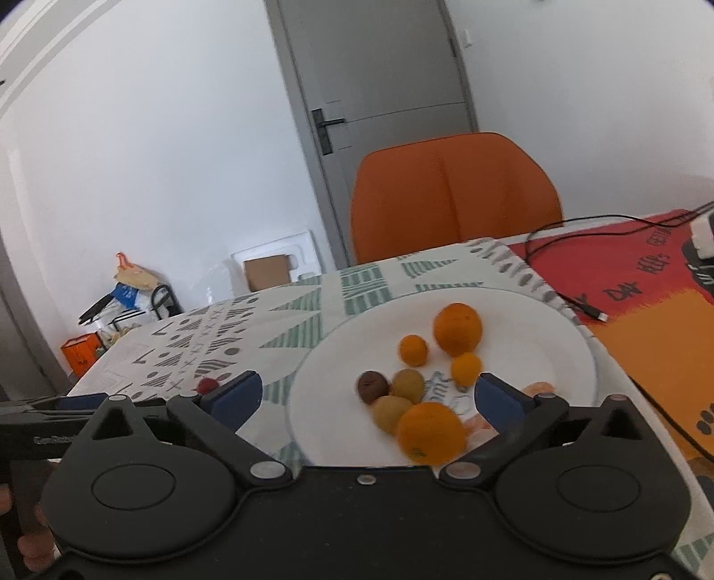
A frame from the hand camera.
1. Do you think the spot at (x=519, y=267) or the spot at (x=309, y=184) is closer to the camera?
the spot at (x=519, y=267)
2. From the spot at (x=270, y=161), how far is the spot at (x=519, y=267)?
4.8 feet
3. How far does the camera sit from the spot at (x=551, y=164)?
3.2 feet
